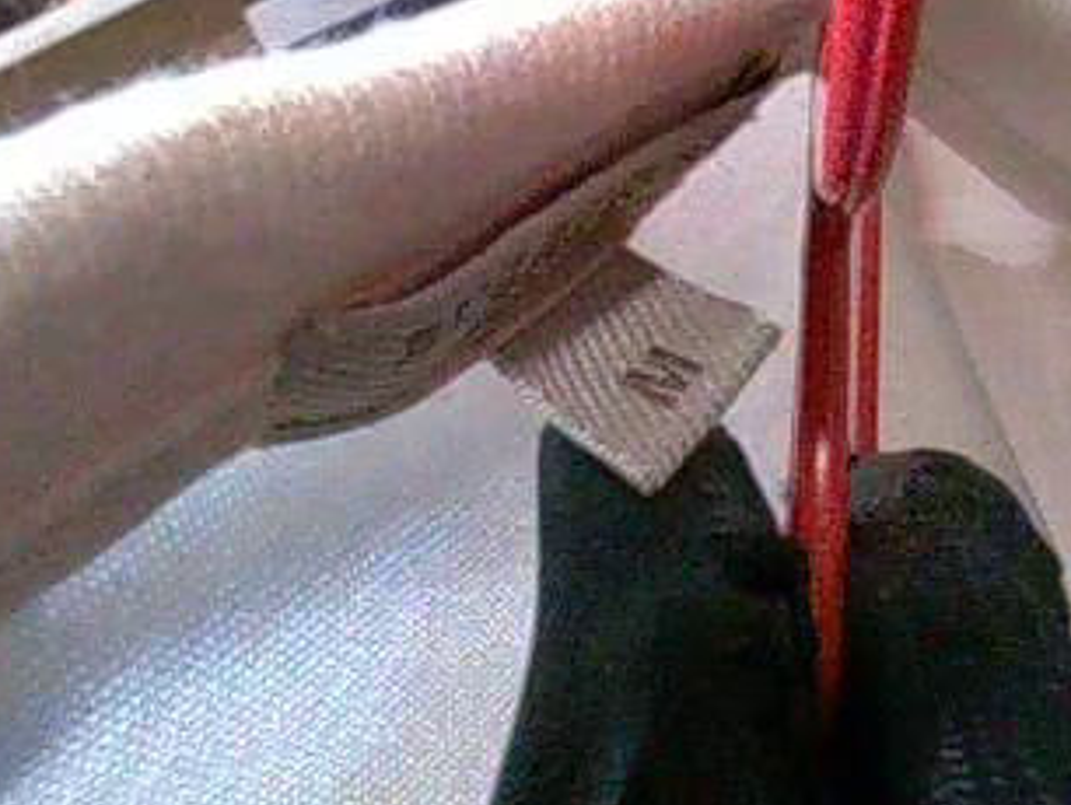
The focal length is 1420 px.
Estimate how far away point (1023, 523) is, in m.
0.079
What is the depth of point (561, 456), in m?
0.079
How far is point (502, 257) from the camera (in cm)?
7.5
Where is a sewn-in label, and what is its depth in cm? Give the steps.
Location: (638, 365)
Endpoints: (575, 298), (718, 422)
Size in the image = sqrt((718 - 575)**2 + (422 - 298)**2) = 189 px
Physical size ~ 1.1 cm
Depth = focal length * physical size / size in the image = 1420 * 1.1 / 189 = 8.3 cm
